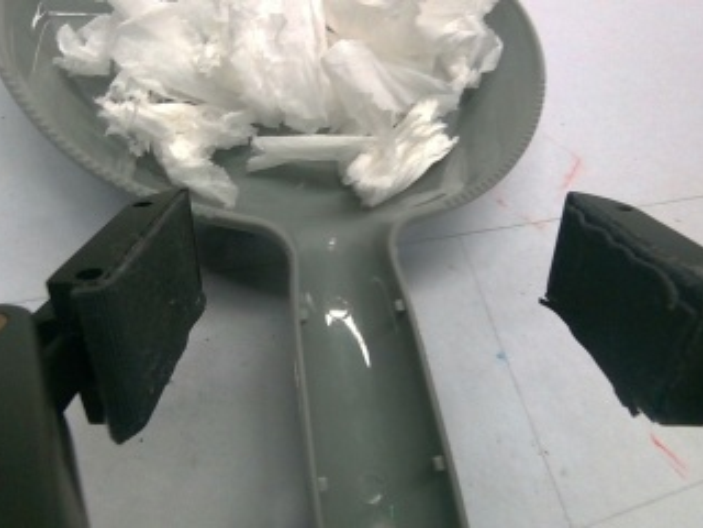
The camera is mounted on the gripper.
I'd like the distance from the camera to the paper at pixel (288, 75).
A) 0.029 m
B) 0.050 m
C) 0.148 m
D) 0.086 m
C) 0.148 m
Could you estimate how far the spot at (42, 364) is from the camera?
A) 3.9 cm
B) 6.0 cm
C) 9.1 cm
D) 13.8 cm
B) 6.0 cm
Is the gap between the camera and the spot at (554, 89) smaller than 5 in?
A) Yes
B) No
B) No
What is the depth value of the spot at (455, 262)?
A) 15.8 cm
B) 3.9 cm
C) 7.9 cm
A) 15.8 cm
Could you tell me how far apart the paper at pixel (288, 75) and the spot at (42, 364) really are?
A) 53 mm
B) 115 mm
B) 115 mm
